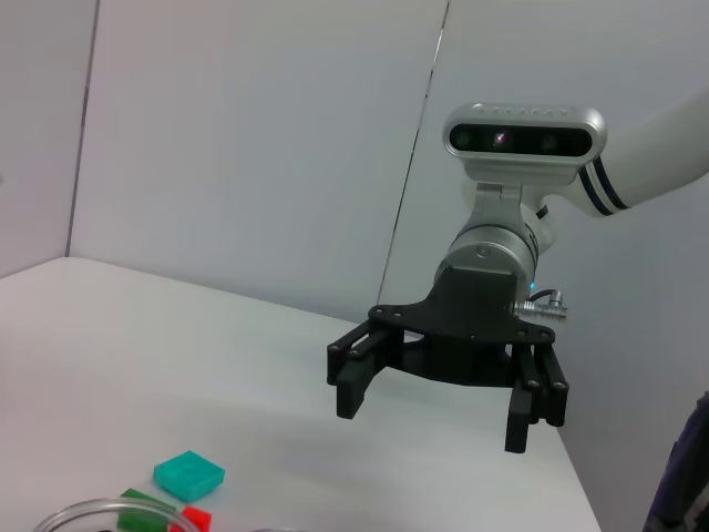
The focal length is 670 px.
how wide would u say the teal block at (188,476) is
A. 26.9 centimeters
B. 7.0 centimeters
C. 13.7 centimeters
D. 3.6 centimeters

D.

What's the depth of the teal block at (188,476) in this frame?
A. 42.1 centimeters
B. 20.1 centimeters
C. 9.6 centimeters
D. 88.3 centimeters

A.

